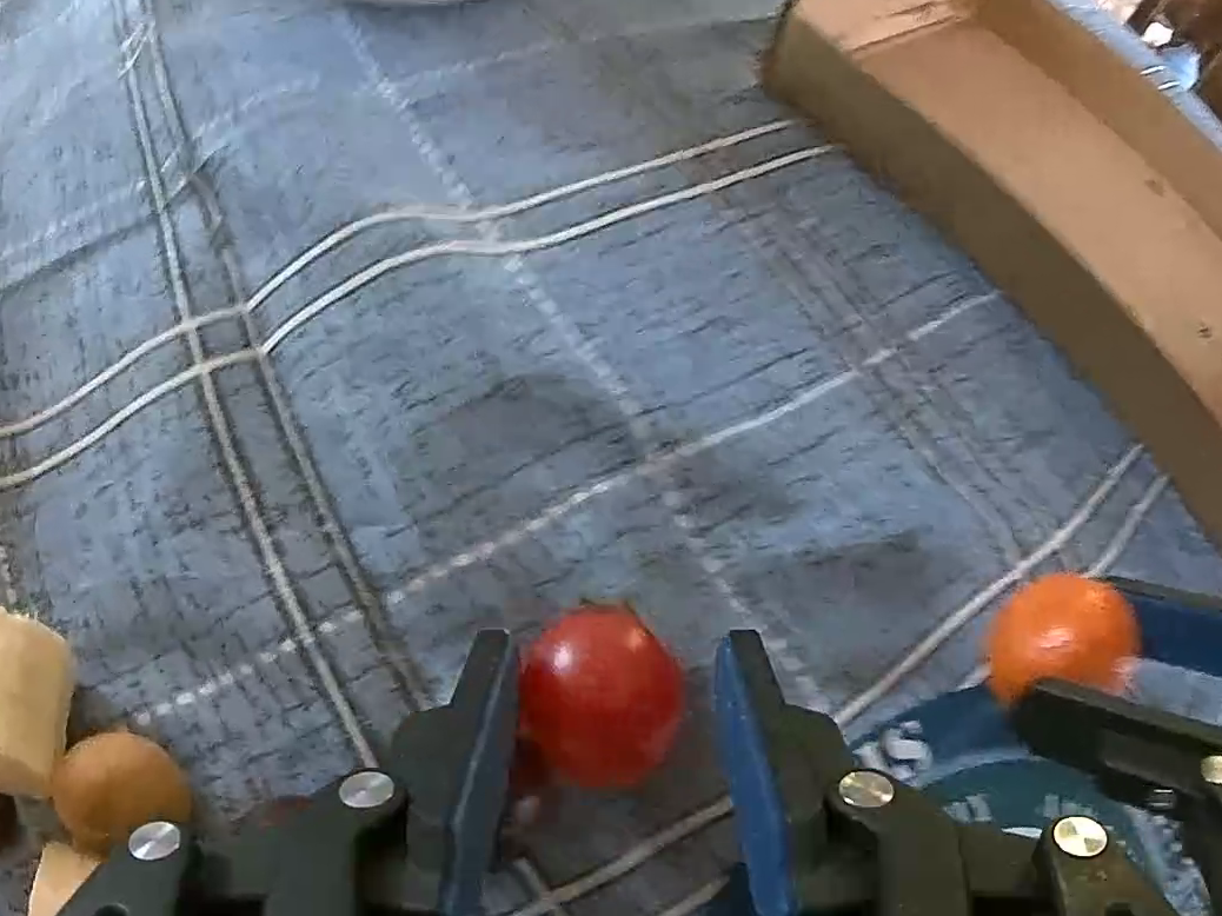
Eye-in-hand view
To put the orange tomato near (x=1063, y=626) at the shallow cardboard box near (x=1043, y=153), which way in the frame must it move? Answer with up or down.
up
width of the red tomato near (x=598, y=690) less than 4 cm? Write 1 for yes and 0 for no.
1
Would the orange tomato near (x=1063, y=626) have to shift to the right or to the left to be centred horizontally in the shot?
left
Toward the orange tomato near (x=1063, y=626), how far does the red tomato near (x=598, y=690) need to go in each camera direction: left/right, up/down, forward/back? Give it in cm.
9.6 cm to the right; 0.4 cm up; 1.2 cm forward
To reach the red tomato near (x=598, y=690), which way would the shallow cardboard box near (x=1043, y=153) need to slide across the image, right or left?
left
